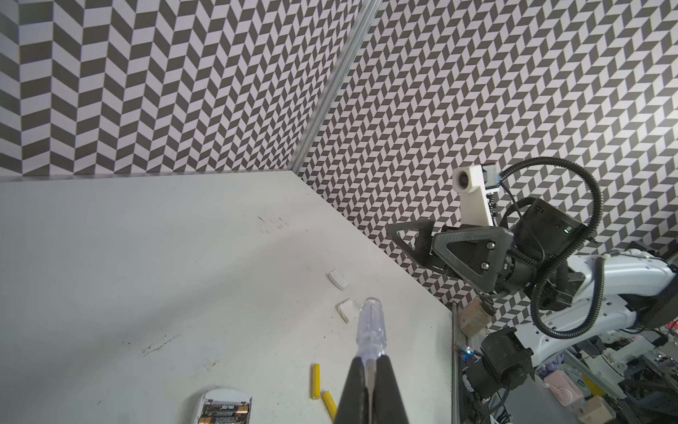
Question: What depth would a depth sensor at the camera report for the surface at x=147, y=119?
a. 46.8 centimetres
b. 27.4 centimetres
Answer: a

Question: I'd like to know which is nearer the camera: the remote at x=225, y=407 or the yellow battery at x=330, y=405.
a. the remote
b. the yellow battery
Answer: a

Question: I'm trying to tell which is farther from the camera, the surface at x=315, y=220 or the surface at x=122, y=86.
a. the surface at x=122, y=86
b. the surface at x=315, y=220
Answer: b

